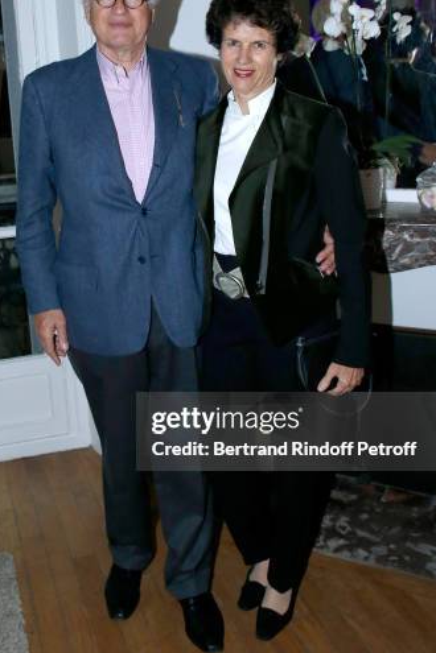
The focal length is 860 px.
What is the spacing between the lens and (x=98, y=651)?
203 centimetres

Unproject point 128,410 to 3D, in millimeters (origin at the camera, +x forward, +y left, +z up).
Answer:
(2014, 209, -198)

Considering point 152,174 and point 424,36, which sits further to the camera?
point 424,36

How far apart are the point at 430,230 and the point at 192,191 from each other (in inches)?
28.8

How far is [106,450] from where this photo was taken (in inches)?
81.5

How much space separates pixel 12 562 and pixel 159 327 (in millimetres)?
914

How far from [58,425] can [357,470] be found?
43.4 inches

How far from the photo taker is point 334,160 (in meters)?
1.75

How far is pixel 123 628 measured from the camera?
212 centimetres

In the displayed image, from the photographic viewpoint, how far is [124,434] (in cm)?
203

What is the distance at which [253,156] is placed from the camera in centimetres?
178

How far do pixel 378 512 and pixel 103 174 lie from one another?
1393 millimetres

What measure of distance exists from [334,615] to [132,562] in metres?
0.52

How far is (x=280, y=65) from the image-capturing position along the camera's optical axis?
2.61m

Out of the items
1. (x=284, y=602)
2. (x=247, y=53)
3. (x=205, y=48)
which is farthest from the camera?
(x=205, y=48)

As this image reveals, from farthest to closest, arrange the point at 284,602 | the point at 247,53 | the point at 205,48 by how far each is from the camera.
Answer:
the point at 205,48, the point at 284,602, the point at 247,53

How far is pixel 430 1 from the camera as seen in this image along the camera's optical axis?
630 centimetres

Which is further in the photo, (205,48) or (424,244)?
(205,48)

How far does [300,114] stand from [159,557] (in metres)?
1.32

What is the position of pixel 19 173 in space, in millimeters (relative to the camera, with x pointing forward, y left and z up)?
(1936, 454, 350)

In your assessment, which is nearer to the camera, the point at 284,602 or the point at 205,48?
the point at 284,602

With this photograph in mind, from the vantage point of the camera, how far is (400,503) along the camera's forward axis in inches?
105

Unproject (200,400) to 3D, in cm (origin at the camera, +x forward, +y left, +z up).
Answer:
(203, 4, -17)
